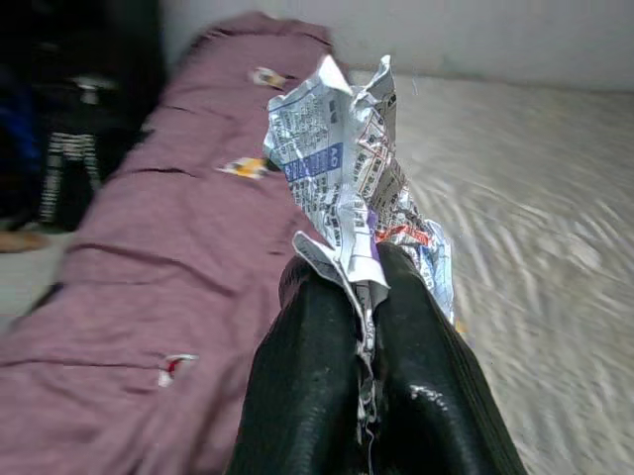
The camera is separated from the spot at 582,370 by 505 millimeters.
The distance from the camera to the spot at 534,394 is 475 millimeters.
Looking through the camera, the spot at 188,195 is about 692 millimeters away.
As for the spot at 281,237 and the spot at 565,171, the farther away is the spot at 565,171.
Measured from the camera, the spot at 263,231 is 630 millimeters away.
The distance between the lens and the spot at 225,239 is 607 millimeters.
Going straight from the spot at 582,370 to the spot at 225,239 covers 510 millimeters.
